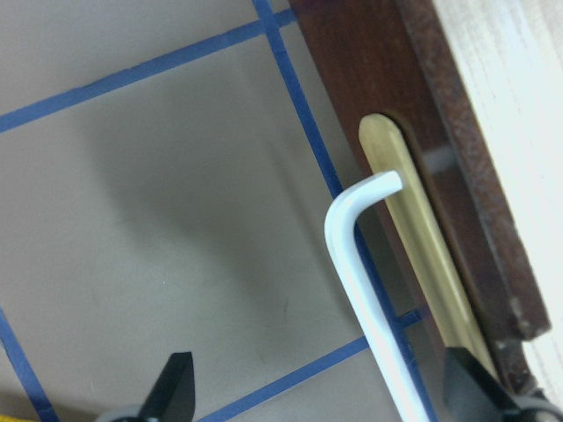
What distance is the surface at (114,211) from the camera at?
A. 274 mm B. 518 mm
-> A
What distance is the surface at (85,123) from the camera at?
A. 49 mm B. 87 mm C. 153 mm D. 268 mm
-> D
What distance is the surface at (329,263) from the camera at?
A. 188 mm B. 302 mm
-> B
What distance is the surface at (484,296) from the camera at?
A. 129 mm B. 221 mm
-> A
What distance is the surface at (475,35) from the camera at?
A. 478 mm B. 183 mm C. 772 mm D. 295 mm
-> B
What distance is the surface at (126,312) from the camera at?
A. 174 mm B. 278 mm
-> B
